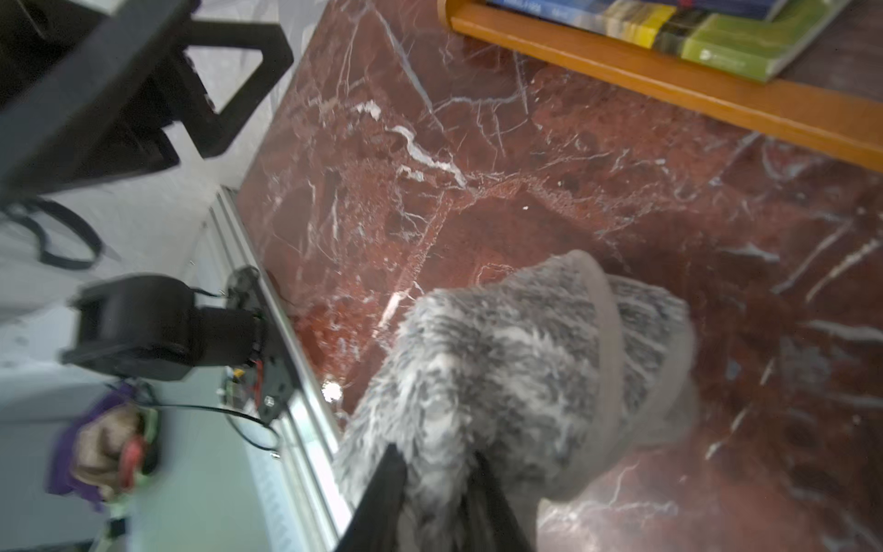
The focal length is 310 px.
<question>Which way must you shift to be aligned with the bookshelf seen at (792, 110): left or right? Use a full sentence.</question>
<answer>Compared with the jaws, the bookshelf seen at (792, 110) is off to the right.</answer>
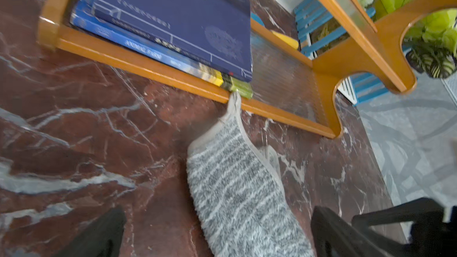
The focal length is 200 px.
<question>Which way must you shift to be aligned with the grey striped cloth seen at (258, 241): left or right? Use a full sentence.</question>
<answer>Compared with the jaws, the grey striped cloth seen at (258, 241) is off to the right.</answer>
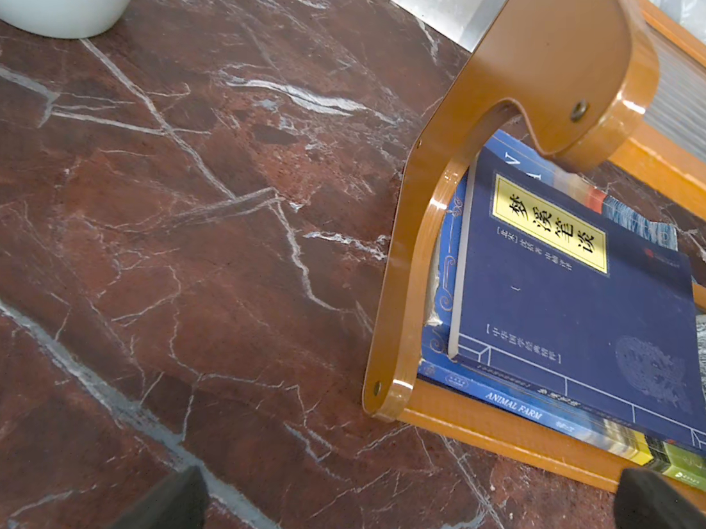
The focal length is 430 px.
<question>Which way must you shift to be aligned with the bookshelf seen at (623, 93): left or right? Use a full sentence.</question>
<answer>Compared with the jaws, the bookshelf seen at (623, 93) is off to the right.</answer>
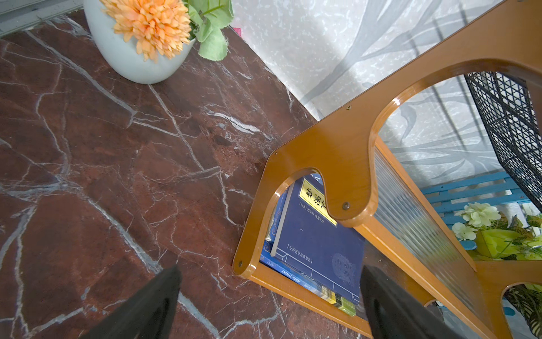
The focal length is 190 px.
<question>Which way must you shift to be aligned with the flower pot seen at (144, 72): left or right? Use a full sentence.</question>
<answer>Compared with the jaws, the flower pot seen at (144, 72) is off to the left.</answer>
